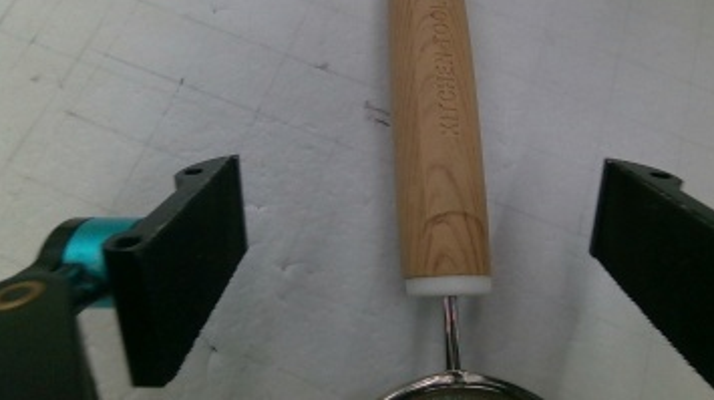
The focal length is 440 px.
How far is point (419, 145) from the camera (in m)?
0.103
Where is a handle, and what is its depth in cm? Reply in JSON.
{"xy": [443, 214], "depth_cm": 9.6}
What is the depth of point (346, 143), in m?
0.122
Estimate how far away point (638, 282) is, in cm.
8.2
